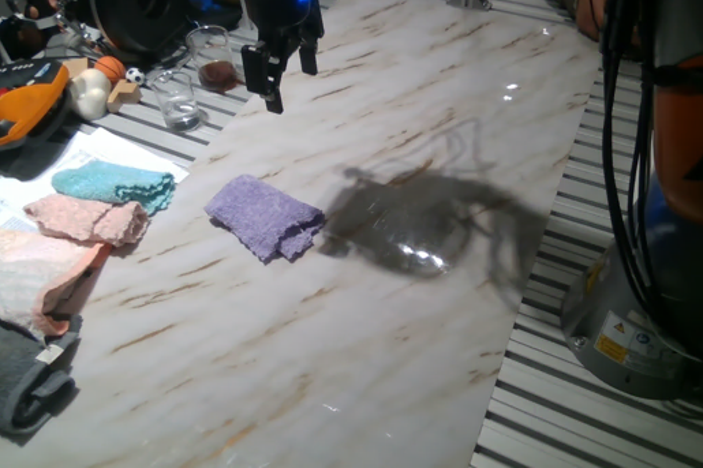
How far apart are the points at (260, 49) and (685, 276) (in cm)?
53.2
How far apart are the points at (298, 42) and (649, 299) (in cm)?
51.3
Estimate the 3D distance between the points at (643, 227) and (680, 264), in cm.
5.4
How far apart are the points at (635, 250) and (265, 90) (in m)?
0.462
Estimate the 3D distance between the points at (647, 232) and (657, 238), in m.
0.012
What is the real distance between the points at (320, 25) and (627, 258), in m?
0.479
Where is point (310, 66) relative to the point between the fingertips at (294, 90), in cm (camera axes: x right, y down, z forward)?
2.1, -3.6, 1.2
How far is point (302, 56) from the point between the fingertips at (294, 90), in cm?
4.9
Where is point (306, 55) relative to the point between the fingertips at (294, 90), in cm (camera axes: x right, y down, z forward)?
1.6, -4.8, 0.1
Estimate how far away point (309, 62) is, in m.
0.849
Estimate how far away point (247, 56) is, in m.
0.731
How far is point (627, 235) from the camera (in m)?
0.696
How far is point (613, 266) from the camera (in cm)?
70.9
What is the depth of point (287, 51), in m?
0.763
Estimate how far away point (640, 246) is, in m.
0.681
